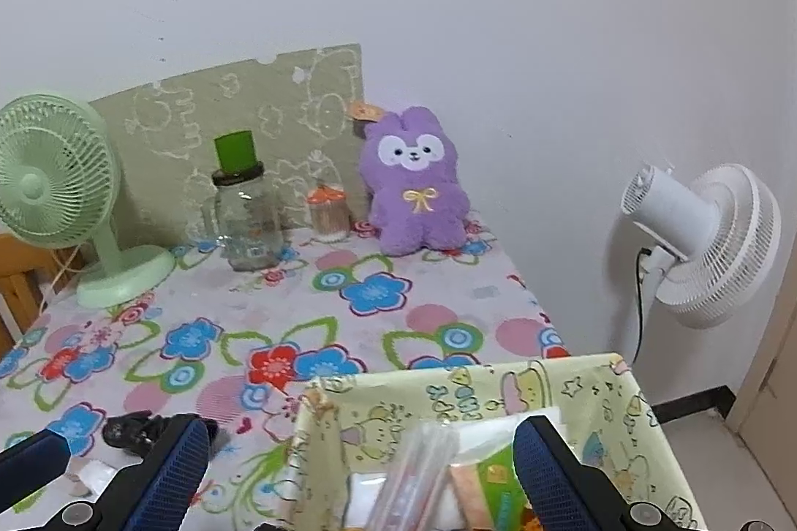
the floral cloth at pixel (227, 346) camera range (centimetres): 47
the purple plush bunny grasp width (centimetres): 12
the pale yellow fabric bin depth estimate (centimetres): 27
camera range to the purple plush bunny (centimetres): 58
